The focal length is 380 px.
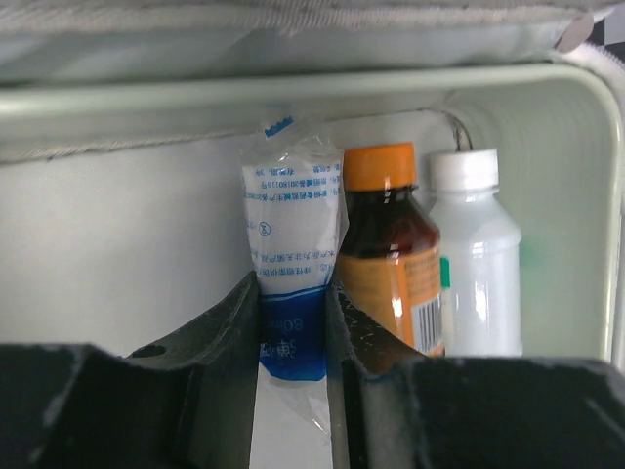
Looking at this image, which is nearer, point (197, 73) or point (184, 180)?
point (197, 73)

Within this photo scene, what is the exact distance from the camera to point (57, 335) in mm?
145

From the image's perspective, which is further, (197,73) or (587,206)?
(587,206)

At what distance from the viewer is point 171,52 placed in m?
0.070

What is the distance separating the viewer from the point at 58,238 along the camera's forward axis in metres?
0.140

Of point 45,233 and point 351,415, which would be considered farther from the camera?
point 45,233

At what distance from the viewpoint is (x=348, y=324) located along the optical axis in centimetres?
9.4

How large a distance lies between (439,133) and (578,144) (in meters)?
0.063

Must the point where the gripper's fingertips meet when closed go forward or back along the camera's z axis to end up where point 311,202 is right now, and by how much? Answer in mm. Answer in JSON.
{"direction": "back", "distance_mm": 26}

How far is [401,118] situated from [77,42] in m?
0.150

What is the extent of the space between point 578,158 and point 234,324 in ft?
0.471

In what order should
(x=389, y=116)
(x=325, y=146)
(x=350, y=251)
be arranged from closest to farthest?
(x=325, y=146), (x=350, y=251), (x=389, y=116)

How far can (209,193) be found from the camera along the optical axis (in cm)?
15.8

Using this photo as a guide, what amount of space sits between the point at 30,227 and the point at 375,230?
0.126 meters

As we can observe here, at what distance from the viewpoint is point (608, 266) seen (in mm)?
146

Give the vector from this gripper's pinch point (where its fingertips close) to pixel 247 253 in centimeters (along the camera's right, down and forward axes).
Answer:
(-2.2, -1.0, 1.9)

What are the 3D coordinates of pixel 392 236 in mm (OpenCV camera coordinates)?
(30, 0, 144)

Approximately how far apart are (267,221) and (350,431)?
73 mm

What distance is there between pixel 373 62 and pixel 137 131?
3.57 inches

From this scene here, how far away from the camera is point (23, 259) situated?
137 millimetres

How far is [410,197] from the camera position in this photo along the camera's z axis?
0.151m

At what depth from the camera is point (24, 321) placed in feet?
0.460

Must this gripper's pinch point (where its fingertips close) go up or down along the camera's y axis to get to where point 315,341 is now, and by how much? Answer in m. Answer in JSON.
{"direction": "down", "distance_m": 0.019}

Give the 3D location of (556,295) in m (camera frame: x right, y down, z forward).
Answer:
(0.109, 0.026, 0.169)

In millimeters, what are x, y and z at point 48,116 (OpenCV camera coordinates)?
(-51, -23, 73)

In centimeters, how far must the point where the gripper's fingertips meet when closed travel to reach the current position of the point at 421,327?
5.2

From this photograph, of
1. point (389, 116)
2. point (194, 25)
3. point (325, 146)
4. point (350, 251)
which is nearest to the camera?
point (194, 25)
